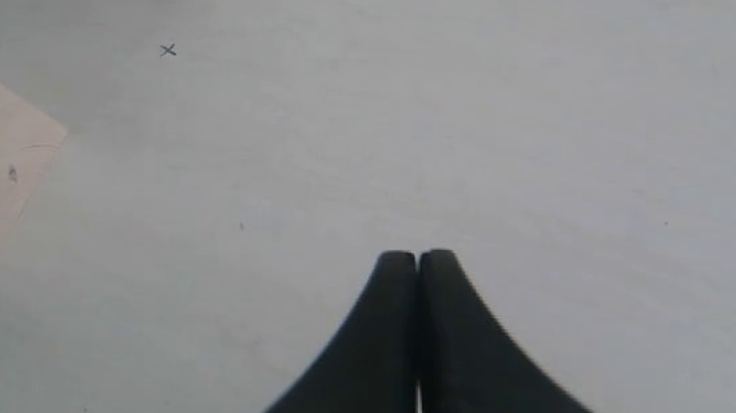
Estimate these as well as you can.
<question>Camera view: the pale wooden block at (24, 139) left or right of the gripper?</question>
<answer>Left.</answer>
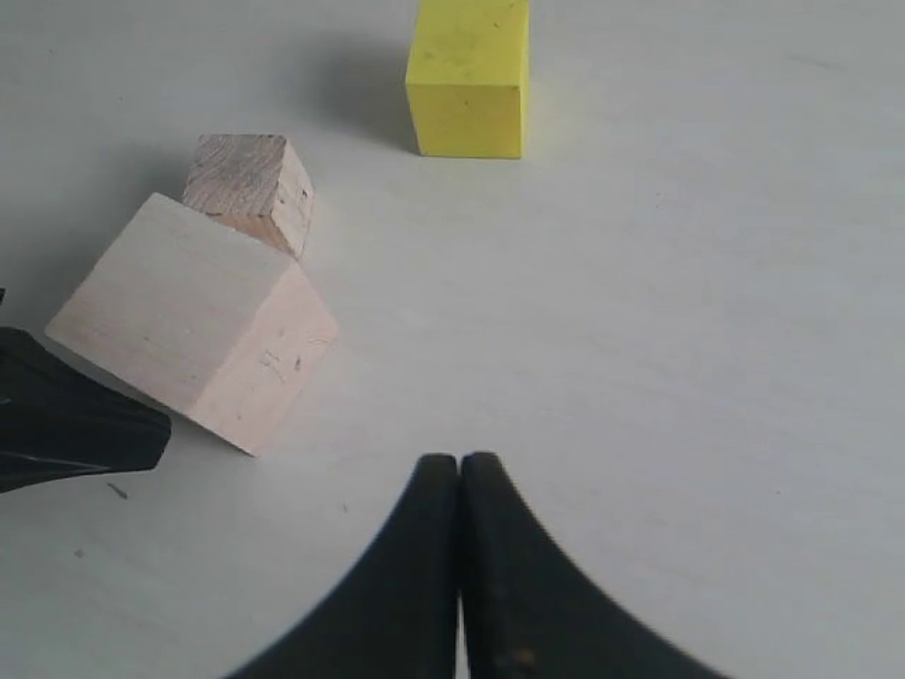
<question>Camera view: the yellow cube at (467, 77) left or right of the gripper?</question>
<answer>Right.</answer>
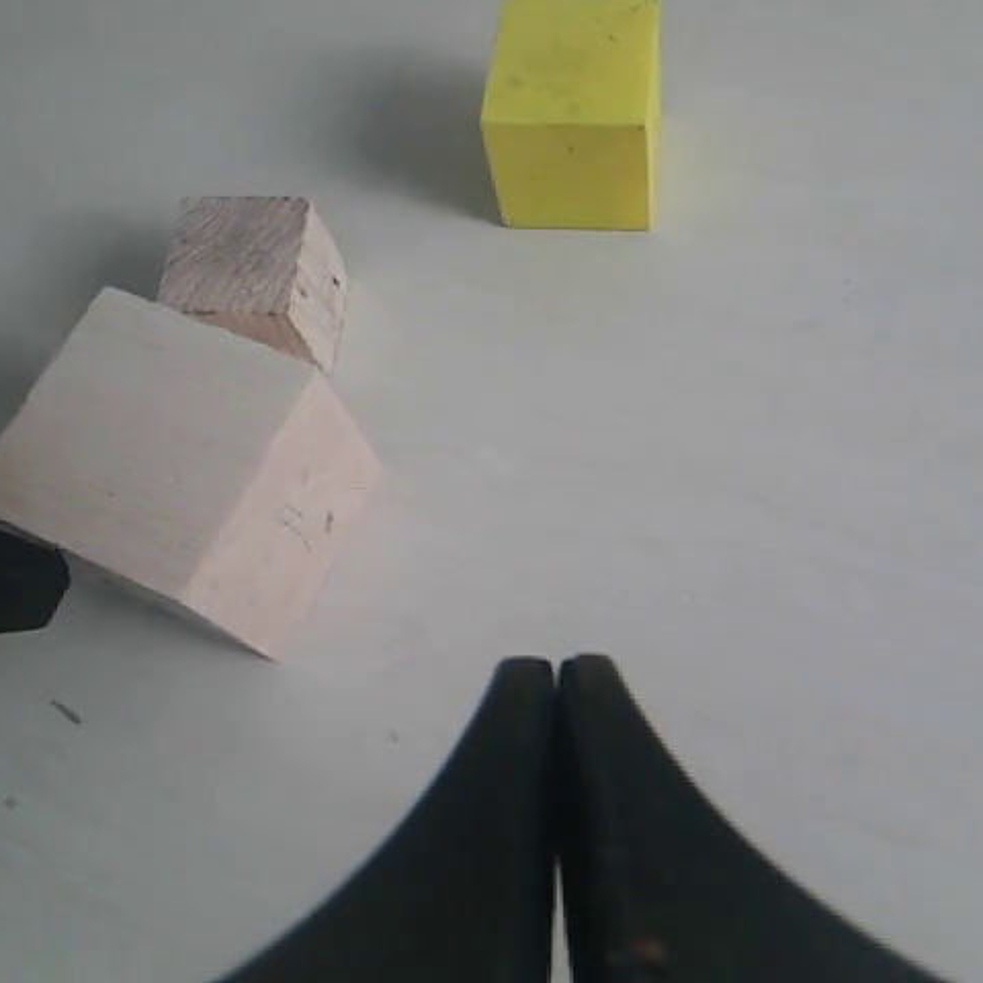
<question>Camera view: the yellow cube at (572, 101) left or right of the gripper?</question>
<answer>Right.</answer>
